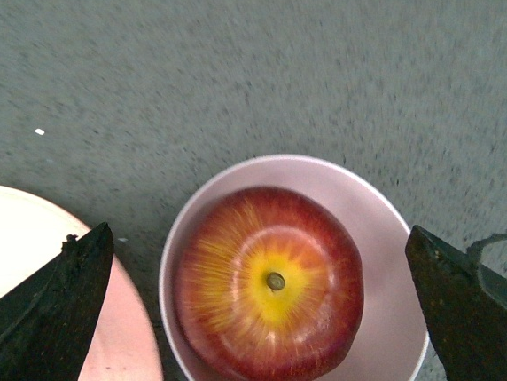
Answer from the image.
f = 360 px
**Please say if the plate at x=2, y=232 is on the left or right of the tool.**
left

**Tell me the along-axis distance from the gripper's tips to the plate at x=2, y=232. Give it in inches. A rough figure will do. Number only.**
3

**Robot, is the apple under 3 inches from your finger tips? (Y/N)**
Y

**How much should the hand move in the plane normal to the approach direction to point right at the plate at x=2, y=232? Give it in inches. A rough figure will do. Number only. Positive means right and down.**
(-5, 2)

